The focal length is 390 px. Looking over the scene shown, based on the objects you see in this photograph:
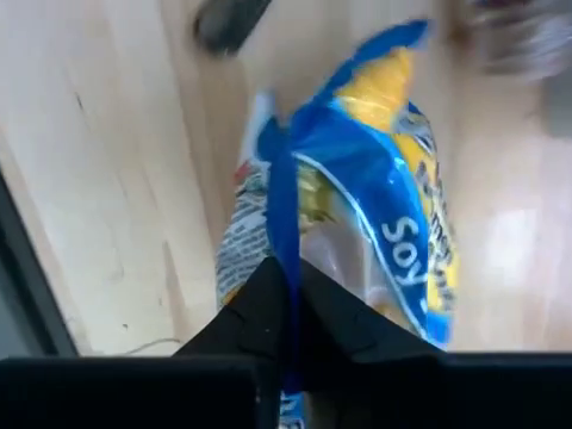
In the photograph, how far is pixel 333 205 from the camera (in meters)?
0.110

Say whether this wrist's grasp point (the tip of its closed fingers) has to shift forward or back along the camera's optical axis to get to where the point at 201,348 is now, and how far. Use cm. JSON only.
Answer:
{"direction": "back", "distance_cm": 5.0}

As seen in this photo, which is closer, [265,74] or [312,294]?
[312,294]

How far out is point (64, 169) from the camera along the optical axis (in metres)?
0.139

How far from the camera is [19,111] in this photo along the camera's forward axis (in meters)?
0.128

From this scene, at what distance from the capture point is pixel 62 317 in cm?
16.0

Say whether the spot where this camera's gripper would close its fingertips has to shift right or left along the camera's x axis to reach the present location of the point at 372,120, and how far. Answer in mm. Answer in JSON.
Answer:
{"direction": "right", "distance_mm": 25}

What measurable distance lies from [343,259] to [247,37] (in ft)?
0.282

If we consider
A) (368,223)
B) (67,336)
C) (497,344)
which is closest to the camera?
(368,223)

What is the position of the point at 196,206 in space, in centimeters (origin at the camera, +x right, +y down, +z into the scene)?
(-3.7, -0.3, 15.6)

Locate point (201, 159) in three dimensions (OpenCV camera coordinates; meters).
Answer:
(-0.033, -0.022, 0.149)

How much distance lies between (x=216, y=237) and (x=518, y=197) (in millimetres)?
142

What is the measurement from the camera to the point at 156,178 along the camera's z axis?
0.485 feet

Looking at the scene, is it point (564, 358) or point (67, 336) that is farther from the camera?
point (67, 336)

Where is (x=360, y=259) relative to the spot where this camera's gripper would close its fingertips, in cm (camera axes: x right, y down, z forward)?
(2.0, -0.5, 0.3)

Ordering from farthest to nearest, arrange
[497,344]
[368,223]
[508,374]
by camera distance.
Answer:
[497,344], [368,223], [508,374]

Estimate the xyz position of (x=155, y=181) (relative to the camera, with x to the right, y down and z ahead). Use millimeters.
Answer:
(-51, -13, 148)

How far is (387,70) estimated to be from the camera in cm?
12.5

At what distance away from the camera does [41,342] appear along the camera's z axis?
0.162 metres

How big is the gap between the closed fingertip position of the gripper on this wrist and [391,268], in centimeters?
3.0

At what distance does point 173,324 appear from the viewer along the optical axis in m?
0.174

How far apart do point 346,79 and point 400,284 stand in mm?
65

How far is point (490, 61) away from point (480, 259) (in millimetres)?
92

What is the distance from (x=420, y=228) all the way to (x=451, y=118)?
7.4 cm

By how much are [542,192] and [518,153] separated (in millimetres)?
26

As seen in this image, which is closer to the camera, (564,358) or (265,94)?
(564,358)

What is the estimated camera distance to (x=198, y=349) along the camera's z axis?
0.195 feet
